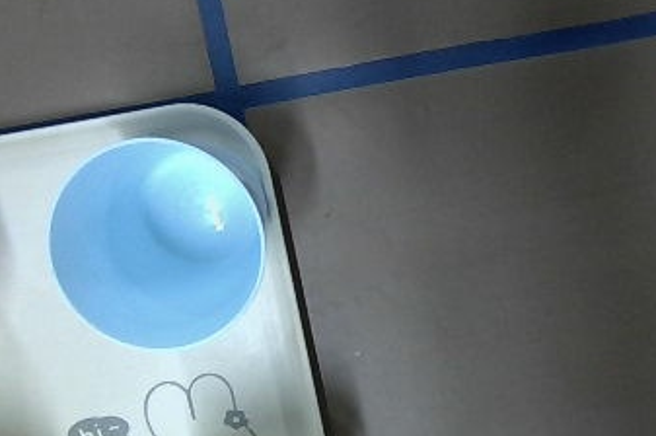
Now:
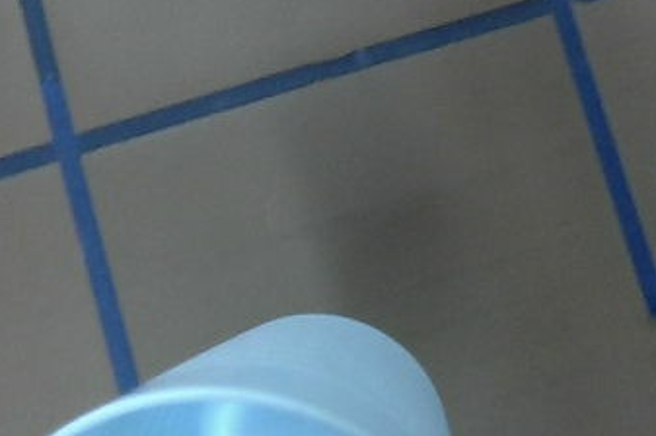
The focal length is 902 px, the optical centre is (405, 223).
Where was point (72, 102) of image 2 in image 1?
out of view
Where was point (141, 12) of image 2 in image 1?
out of view
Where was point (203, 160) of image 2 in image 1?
out of view
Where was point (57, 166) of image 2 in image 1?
out of view
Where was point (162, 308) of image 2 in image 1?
out of view
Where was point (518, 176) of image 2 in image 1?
out of view
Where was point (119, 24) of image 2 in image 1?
out of view
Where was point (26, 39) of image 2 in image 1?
out of view
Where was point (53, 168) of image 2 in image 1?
out of view
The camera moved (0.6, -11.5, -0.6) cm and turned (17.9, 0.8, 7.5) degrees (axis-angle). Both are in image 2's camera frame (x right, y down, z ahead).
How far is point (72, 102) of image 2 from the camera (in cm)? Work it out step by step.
In image 1: out of view, so can't triangulate
Depth ~ 41.7 cm
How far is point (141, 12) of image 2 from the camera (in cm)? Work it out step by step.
In image 1: out of view, so can't triangulate
Depth ~ 42.4 cm
